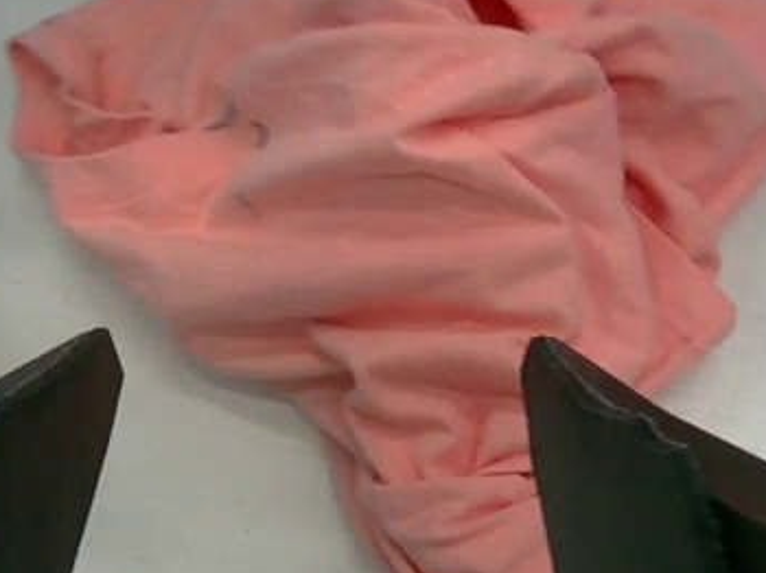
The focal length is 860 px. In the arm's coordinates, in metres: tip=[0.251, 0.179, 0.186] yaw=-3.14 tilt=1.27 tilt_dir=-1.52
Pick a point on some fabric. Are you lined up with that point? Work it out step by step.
Fabric: pixel (454, 112)
Where the gripper would land, going straight down: (397, 462)
Gap right in the image ≈ 0.022 m
Gap up in the image ≈ 0.090 m
Image right, in the arm's axes = (cos(yaw), sin(yaw)) = (cos(-3.14), sin(-3.14)) = (-1.000, -0.002)
Image up, in the arm's axes = (-sin(yaw), cos(yaw)) = (0.002, -1.000)
Move = gap right × image right + gap up × image up = 0.022 × (-1.000, -0.002) + 0.090 × (0.002, -1.000) = (-0.022, -0.090) m
New position = tip + move = (0.251, 0.179) + (-0.022, -0.090) = (0.229, 0.089) m
Length of the move = √((-0.022)² + (-0.090)²) = 0.093 m
Lined up (within 0.02 m)? 0.093 ≥ 0.02, so no
